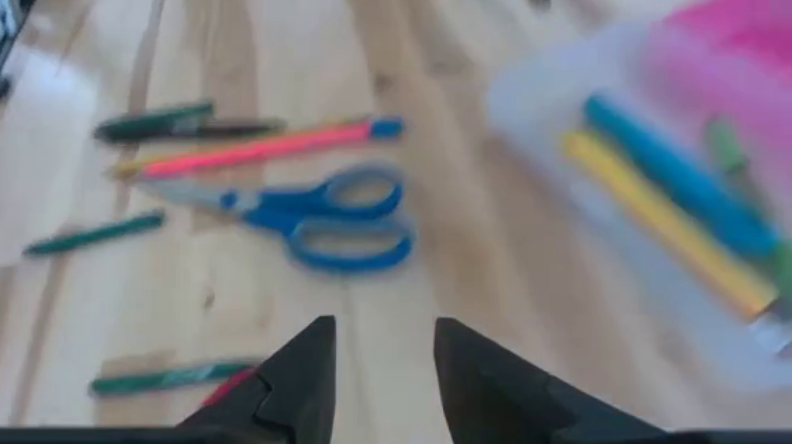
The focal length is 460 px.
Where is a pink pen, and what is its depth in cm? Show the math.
Position in the image: (384, 127)
Opposite edges: (147, 169), (402, 124)
Apparent size = sqrt((402 - 147)^2 + (169 - 124)^2) = 259 px
True size: about 17.5 cm
Distance = focal length * true size / apparent size = 460 * 17.5 / 259 = 31.1 cm
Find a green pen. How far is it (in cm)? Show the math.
Position in the image: (147, 222)
Opposite edges: (23, 253), (163, 217)
Apparent size = sqrt((163 - 23)^2 + (253 - 217)^2) = 145 px
True size: about 9.0 cm
Distance = focal length * true size / apparent size = 460 * 9.0 / 145 = 28.6 cm
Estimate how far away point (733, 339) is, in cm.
21.0
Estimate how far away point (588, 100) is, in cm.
29.3
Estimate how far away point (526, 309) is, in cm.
23.2
